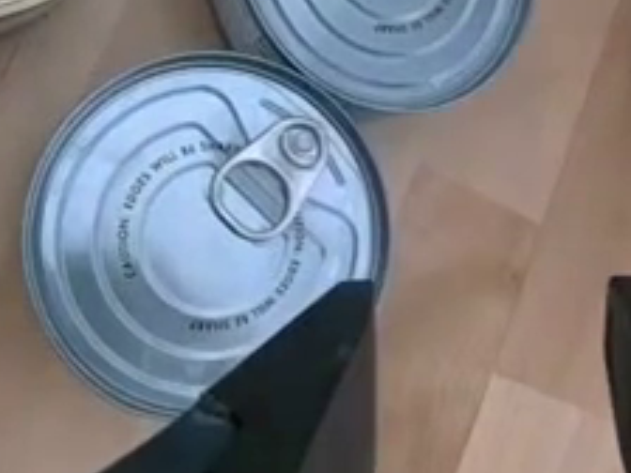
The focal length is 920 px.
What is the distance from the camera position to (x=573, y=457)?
0.946 feet

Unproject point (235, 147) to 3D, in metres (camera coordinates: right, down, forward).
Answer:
(-0.018, -0.021, 0.219)

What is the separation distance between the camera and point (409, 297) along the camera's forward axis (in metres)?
0.268

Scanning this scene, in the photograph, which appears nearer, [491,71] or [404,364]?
[491,71]

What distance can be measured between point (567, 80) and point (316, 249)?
0.378 ft

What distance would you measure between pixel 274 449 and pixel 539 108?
235mm

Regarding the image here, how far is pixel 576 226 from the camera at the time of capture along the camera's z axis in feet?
0.951

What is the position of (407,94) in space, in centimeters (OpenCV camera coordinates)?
(2.4, -3.7, 23.7)

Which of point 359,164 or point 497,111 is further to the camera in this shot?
point 497,111

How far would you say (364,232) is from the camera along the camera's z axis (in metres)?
0.230

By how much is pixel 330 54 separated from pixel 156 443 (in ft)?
0.558

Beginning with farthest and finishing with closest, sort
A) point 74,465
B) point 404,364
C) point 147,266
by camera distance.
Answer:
point 404,364, point 74,465, point 147,266

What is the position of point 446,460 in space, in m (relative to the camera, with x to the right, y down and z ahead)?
(0.039, 0.065, 0.272)

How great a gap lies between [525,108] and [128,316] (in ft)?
0.464

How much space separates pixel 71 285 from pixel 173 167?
0.034m

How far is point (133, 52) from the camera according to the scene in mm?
240

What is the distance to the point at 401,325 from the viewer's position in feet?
0.876

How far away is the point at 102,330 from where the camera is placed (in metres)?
0.209

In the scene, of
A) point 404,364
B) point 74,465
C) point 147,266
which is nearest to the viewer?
point 147,266

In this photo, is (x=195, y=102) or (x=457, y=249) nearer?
(x=195, y=102)

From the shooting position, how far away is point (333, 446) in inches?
3.12

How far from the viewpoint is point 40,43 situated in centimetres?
23.2
